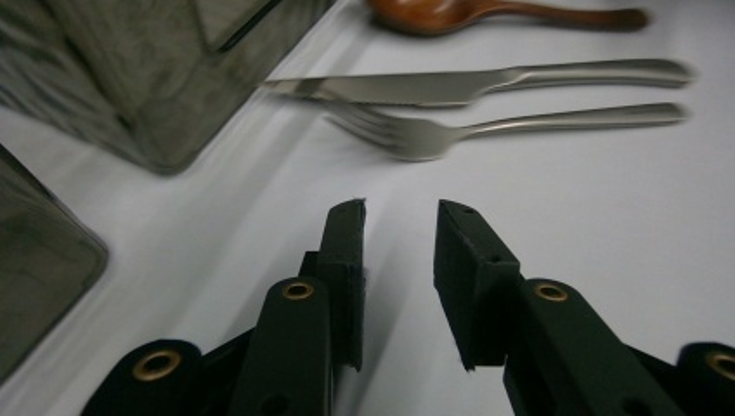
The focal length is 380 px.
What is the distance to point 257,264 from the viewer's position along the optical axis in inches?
5.27

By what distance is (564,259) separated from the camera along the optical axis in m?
0.148

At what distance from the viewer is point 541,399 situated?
6.4 cm

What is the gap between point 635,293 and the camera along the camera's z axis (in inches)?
5.67

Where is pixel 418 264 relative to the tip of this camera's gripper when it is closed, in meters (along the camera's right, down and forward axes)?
(0.009, 0.013, 0.027)

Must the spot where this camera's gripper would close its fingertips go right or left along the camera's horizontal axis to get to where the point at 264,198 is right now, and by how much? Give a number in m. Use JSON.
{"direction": "left", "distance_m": 0.050}

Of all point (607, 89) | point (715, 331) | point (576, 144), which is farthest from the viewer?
point (607, 89)

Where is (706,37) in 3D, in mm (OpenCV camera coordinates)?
(215, -109, 238)

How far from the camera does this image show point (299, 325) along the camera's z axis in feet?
0.200

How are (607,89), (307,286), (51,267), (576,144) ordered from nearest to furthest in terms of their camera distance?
(307,286) → (51,267) → (576,144) → (607,89)

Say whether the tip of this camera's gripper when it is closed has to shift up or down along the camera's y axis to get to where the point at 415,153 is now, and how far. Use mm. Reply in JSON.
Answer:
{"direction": "up", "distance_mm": 31}

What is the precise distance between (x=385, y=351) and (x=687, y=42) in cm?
26.8

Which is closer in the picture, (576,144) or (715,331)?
(715,331)

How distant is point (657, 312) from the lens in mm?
141

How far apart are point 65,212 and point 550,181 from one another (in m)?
0.178

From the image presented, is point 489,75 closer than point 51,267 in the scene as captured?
No

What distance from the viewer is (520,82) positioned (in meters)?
0.191

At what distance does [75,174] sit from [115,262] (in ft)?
0.140

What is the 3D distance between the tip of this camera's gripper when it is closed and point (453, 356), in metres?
0.048

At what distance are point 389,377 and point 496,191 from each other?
88 millimetres

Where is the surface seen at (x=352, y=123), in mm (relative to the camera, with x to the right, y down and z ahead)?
(-7, -38, 170)

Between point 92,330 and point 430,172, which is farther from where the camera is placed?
point 430,172

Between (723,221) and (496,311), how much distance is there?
16.2 centimetres

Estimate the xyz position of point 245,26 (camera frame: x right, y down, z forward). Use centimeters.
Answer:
(-4.8, -7.1, 14.6)

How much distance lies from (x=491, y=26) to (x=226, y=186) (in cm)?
17.7

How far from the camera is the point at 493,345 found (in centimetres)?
7.8

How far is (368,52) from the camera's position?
0.644ft
